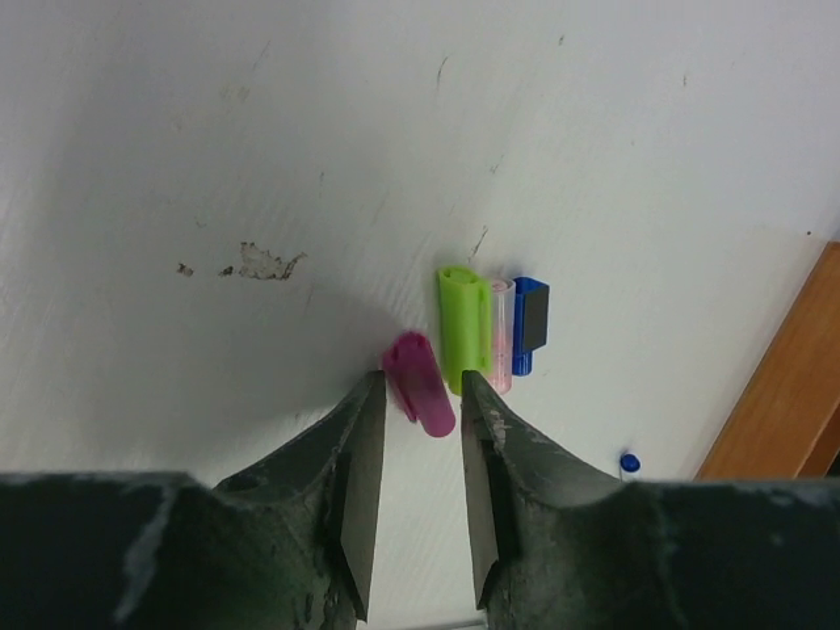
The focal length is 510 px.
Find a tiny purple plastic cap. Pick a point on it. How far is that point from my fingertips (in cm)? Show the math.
Where the fingertips would meet: pixel (419, 380), depth ≈ 14.9 cm
Tiny purple plastic cap: pixel (412, 373), depth ≈ 14.6 cm
Forward = object depth - fingertip depth = 14.6 - 14.9 = -0.3 cm
Right of the fingertips ≈ -0.2 cm
Down from the fingertips ≈ -0.2 cm
Straight-line distance = √(forward² + right² + down²) = √((-0.3)² + (-0.2)² + (-0.2)²) = 0.4 cm
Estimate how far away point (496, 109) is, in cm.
14.1
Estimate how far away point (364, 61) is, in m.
0.114
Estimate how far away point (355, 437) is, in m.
0.095
